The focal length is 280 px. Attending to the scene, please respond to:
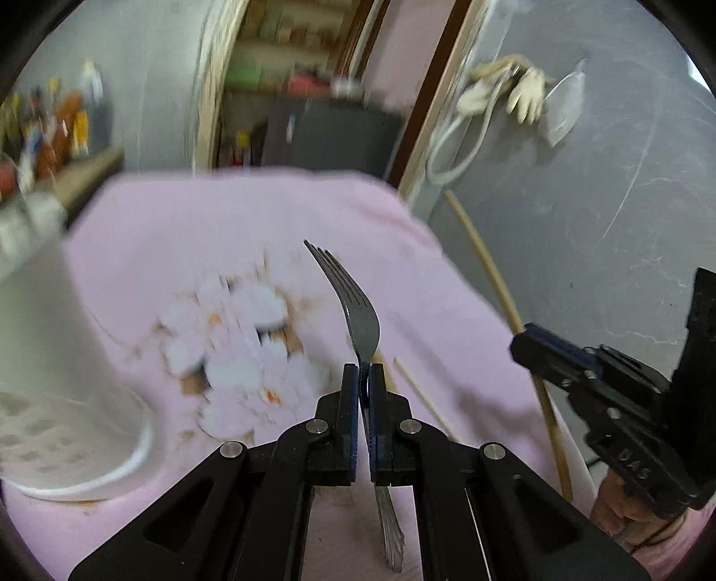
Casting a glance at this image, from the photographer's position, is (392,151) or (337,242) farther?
(392,151)

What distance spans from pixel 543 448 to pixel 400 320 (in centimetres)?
18.0

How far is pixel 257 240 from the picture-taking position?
27.0 cm

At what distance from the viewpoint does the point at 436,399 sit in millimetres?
192

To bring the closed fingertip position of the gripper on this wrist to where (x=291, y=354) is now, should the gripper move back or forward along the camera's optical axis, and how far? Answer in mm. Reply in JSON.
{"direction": "forward", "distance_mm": 57}

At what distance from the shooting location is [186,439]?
119mm

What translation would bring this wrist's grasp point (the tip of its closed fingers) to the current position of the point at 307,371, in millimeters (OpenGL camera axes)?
(-35, -13, -52)

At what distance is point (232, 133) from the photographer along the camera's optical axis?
4.994ft

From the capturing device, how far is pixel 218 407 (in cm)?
14.0

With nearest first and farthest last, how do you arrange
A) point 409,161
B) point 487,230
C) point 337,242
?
point 337,242 < point 487,230 < point 409,161

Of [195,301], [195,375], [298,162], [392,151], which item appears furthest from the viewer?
[392,151]

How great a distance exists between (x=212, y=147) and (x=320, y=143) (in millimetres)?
563

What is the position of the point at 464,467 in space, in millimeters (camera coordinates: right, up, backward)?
(31, -49, -65)

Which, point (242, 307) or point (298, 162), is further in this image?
point (298, 162)

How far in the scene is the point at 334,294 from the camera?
25.0 cm

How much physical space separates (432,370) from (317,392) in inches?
3.76

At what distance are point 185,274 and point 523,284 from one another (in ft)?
2.754

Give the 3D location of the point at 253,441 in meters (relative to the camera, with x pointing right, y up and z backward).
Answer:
(-0.060, -0.079, -0.133)

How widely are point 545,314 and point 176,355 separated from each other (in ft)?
2.781

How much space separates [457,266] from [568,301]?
0.446 metres

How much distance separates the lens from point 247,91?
53.05 inches

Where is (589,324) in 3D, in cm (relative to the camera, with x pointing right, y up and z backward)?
(62.2, -6.2, -54.7)

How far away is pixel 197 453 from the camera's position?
0.116m

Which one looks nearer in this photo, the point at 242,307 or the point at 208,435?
the point at 208,435

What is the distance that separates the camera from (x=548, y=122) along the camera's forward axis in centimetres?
49.5

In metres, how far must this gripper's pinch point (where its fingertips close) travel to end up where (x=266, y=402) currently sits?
0.067

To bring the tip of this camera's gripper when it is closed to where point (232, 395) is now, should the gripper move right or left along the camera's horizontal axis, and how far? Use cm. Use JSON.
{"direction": "left", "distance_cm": 7.8}
